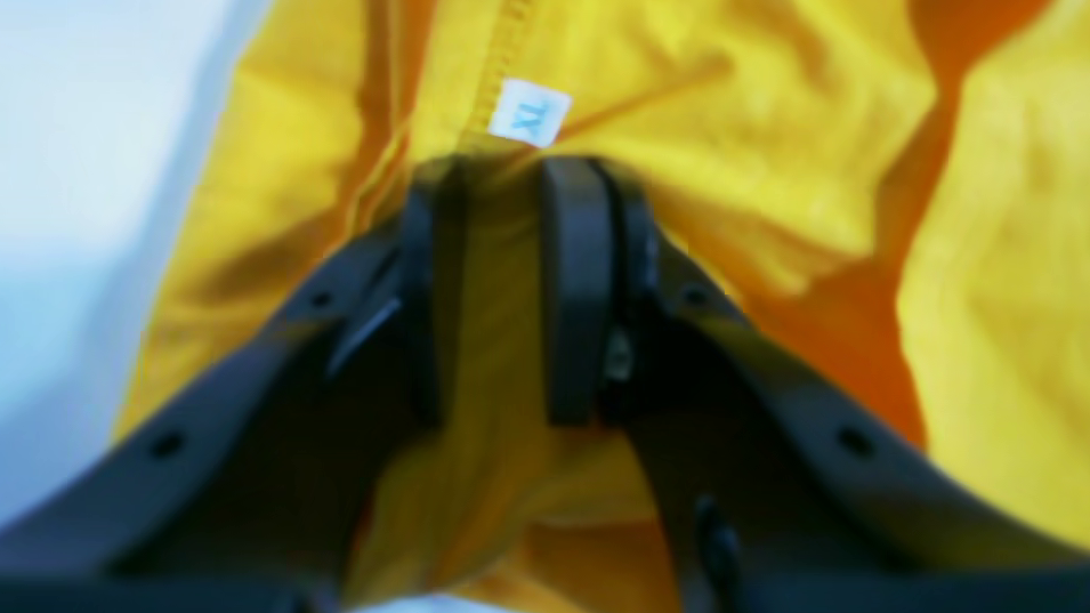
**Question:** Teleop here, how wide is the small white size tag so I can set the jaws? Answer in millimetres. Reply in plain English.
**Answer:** Width-wise, the small white size tag comes in at 12 mm.

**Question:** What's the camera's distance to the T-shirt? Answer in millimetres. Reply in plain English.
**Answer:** The camera sees the T-shirt at a depth of 119 mm.

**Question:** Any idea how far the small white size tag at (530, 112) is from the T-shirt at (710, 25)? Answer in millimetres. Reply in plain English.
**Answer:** The Euclidean distance from the small white size tag to the T-shirt measures 40 mm.

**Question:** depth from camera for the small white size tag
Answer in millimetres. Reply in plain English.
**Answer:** The range from the camera to the small white size tag is 110 mm.

